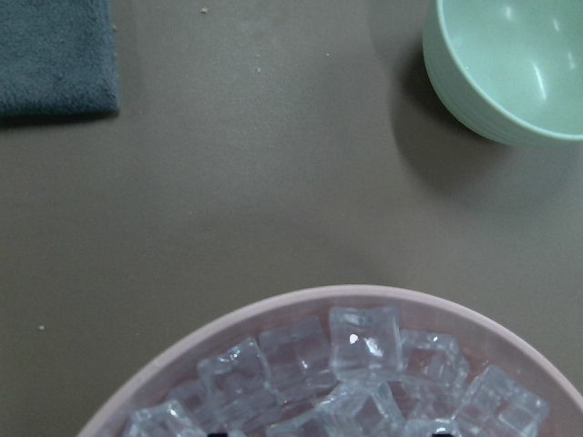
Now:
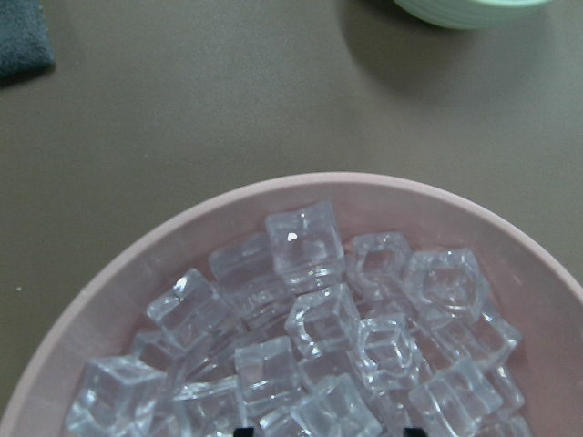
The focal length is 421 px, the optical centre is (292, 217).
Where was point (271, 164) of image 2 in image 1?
[309, 239]
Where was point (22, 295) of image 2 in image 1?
[43, 335]
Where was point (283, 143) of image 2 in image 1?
[323, 221]
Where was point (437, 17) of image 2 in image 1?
[484, 131]
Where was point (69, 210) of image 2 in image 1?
[107, 255]
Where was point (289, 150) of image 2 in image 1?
[328, 228]
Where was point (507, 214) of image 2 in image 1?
[524, 322]
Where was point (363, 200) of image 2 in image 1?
[421, 310]
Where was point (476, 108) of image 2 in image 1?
[505, 216]
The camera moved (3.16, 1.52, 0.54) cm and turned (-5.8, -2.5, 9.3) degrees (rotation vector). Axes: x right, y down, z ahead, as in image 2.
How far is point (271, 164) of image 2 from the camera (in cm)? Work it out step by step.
Match in image 1: (309, 239)
Lens distortion: small
Without the rotation = (309, 239) rotated by (5.8, 2.5, -9.3) degrees = (327, 192)
Shift in x = 327 − 271 = 56 px
Pixels from centre = 327 − 292 = 35 px
Depth = (focal length × move right − pixels from centre × move ahead) ÷ shift = (421 × 3.16 − 35 × 0.54) ÷ 56 = (1330.36 − 18.9) ÷ 56 = 1311.46 ÷ 56 = 23.4 cm
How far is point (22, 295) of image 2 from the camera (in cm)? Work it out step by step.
Match in image 1: (43, 335)
Lens distortion: small
Without the rotation = (43, 335) rotated by (5.8, 2.5, -9.3) degrees = (91, 323)
Shift in x = 91 − 22 = 69 px
Pixels from centre = 91 − 292 = -201 px
Depth = (focal length × move right − pixels from centre × move ahead) ÷ shift = (421 × 3.16 − (-201) × 0.54) ÷ 69 = (1330.36 − (-108.54)) ÷ 69 = 1438.9 ÷ 69 = 20.9 cm
